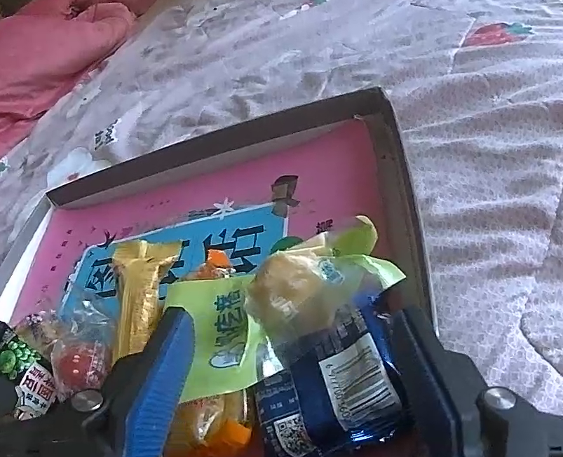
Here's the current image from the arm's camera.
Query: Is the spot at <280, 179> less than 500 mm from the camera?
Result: yes
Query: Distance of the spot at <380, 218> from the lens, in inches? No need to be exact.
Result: Somewhere near 9 in.
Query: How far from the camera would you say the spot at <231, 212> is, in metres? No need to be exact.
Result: Looks like 0.27 m.
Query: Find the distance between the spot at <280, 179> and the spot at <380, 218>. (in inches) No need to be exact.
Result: The distance is about 3 in.
